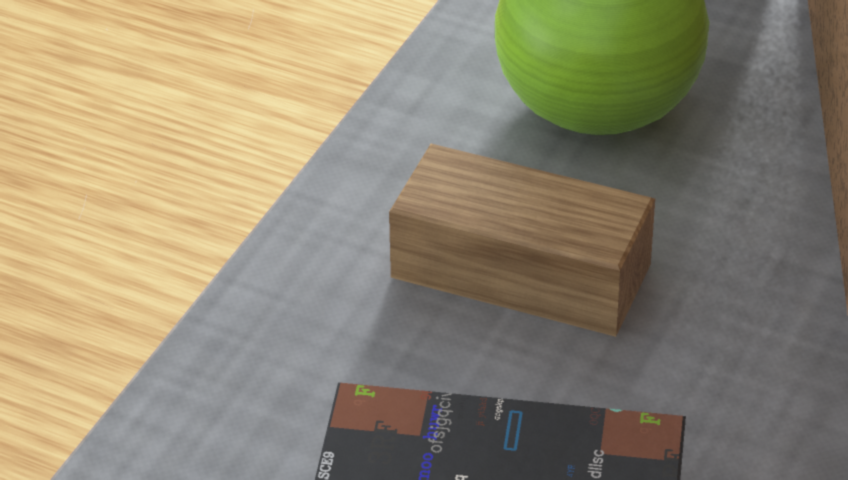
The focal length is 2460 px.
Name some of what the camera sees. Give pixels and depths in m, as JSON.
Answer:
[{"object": "block", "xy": [522, 238], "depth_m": 0.652}]

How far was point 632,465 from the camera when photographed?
581mm

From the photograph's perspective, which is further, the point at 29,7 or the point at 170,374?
the point at 29,7

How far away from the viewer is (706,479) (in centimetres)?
62.3

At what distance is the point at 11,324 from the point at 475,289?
109.0cm

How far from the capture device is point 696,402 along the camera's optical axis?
0.643 meters

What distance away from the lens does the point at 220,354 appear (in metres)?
0.658

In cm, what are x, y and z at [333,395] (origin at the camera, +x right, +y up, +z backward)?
(-2.4, -4.1, -64.6)

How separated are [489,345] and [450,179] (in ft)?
0.155

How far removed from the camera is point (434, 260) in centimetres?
66.7

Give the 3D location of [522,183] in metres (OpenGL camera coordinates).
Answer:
(0.027, 0.015, -0.668)

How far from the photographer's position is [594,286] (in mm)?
651

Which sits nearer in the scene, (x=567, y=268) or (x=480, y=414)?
(x=480, y=414)

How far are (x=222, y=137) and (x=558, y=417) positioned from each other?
1291 mm

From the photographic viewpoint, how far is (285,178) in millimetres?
1828

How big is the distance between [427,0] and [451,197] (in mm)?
1339

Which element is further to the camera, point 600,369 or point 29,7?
point 29,7

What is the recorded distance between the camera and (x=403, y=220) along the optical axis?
0.662m
